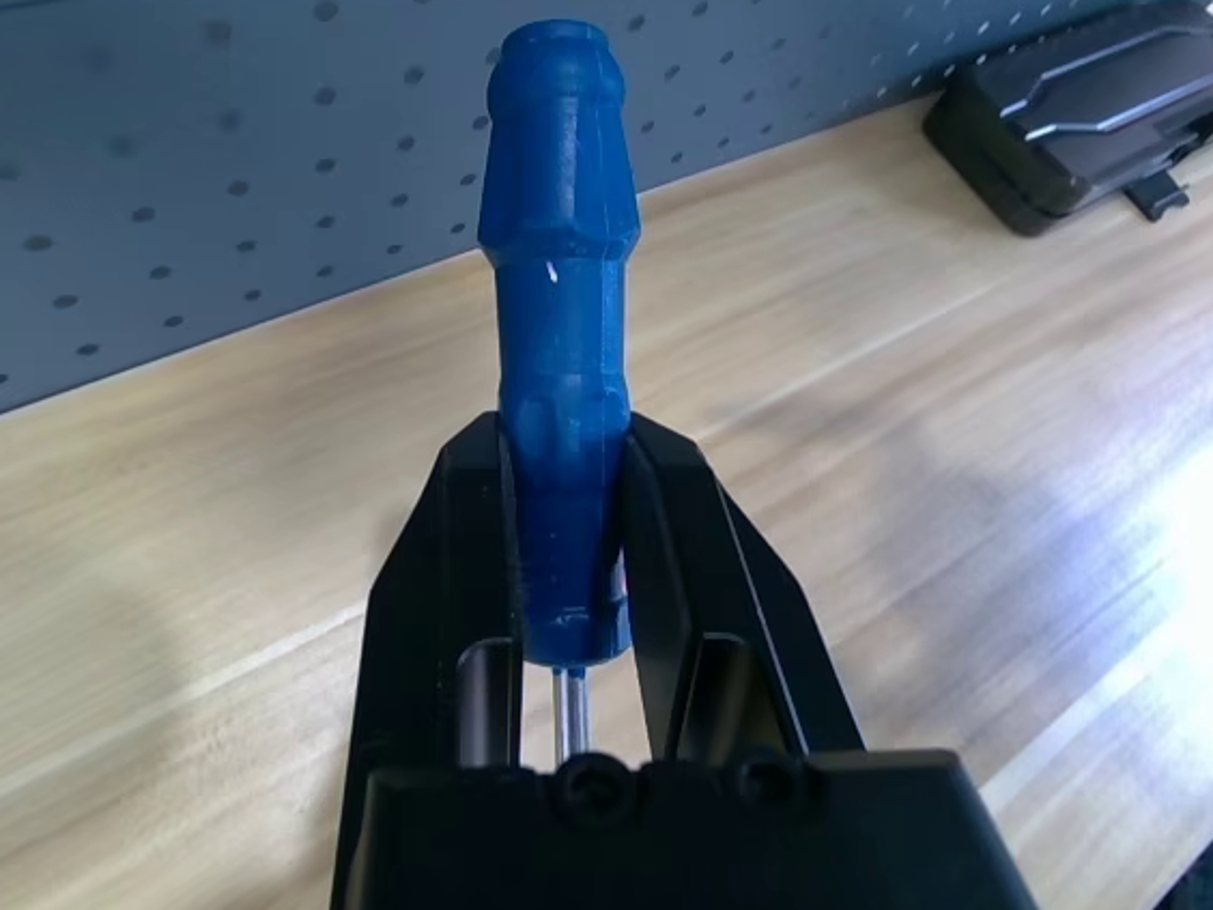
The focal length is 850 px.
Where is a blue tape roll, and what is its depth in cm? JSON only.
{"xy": [560, 207], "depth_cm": 11.8}
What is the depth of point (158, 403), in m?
0.266
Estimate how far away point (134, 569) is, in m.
0.242
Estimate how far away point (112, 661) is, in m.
0.230
